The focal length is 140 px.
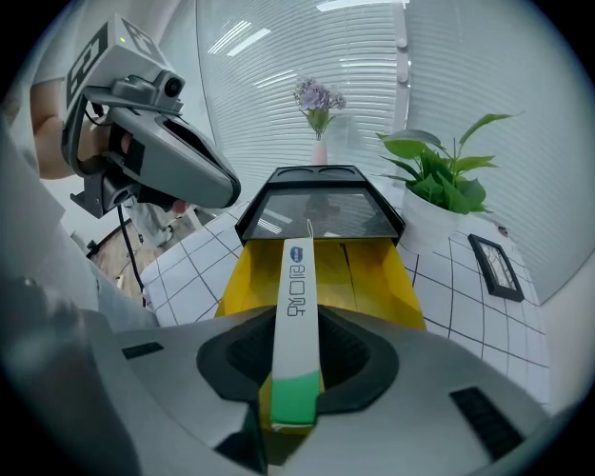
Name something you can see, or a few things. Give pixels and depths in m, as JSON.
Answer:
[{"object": "open yellow container", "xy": [375, 278], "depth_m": 0.179}, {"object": "small package", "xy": [296, 298], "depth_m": 0.090}]

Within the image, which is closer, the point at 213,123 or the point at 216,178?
the point at 216,178

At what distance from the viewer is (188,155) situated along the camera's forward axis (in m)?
0.066

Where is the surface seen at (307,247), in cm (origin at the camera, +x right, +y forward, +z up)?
(0.7, 11.2, -0.7)

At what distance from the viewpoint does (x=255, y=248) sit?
206 millimetres

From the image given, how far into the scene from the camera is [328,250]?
0.736 feet

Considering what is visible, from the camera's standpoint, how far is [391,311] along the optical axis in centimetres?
14.3

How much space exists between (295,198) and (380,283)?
187 mm

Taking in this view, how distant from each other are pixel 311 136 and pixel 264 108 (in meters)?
0.289

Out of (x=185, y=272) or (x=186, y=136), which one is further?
(x=185, y=272)

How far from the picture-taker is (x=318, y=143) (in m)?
0.421

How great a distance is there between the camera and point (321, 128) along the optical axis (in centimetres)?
37.5

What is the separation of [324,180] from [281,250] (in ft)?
0.517

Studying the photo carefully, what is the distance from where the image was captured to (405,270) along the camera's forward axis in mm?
137

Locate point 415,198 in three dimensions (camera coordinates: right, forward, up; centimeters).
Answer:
(16.3, 16.1, 5.4)

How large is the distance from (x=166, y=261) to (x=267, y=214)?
0.802 ft

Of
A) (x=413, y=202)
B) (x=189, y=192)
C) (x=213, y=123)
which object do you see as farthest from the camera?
(x=213, y=123)

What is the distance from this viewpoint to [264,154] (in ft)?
2.299
